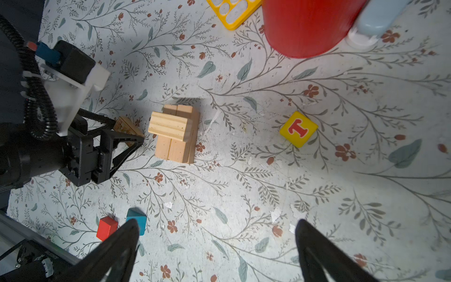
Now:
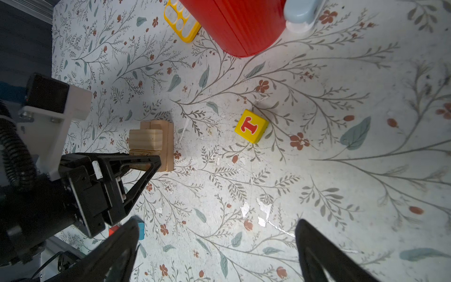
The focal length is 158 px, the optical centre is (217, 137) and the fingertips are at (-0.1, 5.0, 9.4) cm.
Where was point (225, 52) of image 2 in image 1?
[273, 49]
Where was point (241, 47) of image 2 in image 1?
[297, 47]
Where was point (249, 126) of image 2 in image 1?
[298, 129]
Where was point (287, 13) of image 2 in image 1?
[362, 23]
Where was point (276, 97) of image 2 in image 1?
[325, 105]
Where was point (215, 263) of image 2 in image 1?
[232, 268]
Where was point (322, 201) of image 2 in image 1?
[362, 214]
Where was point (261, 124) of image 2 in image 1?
[312, 129]
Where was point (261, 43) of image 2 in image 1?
[317, 47]
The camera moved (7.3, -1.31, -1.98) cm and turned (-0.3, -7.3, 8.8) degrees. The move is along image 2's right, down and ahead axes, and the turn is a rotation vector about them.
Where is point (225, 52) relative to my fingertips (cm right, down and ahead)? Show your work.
Match in image 1: (273, 49)
Lens distortion: small
With the camera's turn undone = (273, 49) rotated by (0.3, 7.3, -8.8) degrees = (282, 34)
Shift in x = 282 - 225 = 57 px
Pixels from centre = 282 - 217 = 65 px
Depth = (focal length × move right - pixels from centre × move ahead) / shift = (158 × 7.3 - 65 × (-1.98)) / 57 = (1153.4 - (-128.7)) / 57 = 1282.1 / 57 = 22.5 cm
Right of the camera ≈ 1.1 cm
Down from the camera ≈ -11.3 cm
From the fingertips = (right, down, depth) - fingertips = (1.1, -11.3, 22.5) - (-0.1, 5.0, 9.4) = (1.2, -16.3, 13.1) cm
Between the fingers? no
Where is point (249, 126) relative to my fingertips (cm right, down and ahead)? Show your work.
Match in image 1: (298, 129)
Lens distortion: small
With the camera's turn undone = (298, 129) rotated by (0.3, 7.3, -8.8) degrees = (323, 113)
Shift in x = 323 - 249 = 74 px
Pixels from centre = 323 - 217 = 106 px
Depth = (focal length × move right - pixels from centre × move ahead) / shift = (158 × 7.3 - 106 × (-1.98)) / 74 = (1153.4 - (-209.88)) / 74 = 1363.28 / 74 = 18.4 cm
Right of the camera = (x - centre x) × depth / focal length = (249 - 217) × 18.4 / 158 = 3.7 cm
Down from the camera = (y - centre y) × depth / focal length = (126 - 137) × 18.4 / 158 = -1.3 cm
From the fingertips = (right, down, depth) - fingertips = (3.7, -1.3, 18.4) - (-0.1, 5.0, 9.4) = (3.8, -6.3, 9.0) cm
Between the fingers? no
